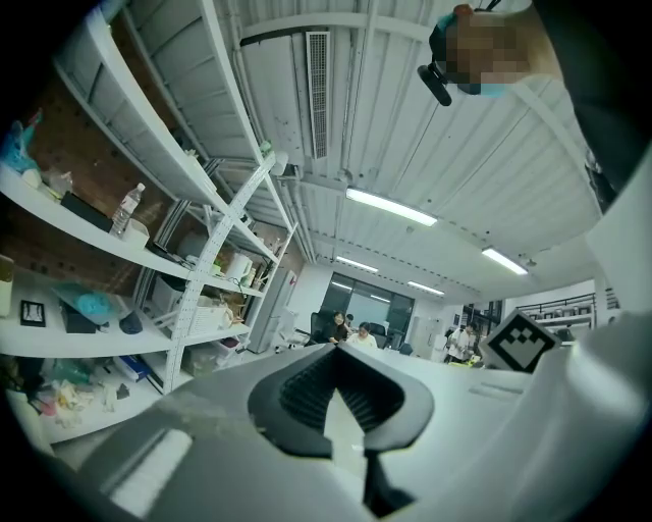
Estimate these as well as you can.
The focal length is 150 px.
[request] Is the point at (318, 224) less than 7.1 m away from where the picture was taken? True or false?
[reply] True
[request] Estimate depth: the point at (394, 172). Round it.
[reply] Its depth is about 164 cm.
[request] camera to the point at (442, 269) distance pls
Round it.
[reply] It's roughly 324 cm from the lens.
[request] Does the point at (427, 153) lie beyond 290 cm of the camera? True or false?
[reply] False
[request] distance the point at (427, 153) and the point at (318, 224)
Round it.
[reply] Looks like 259 cm.
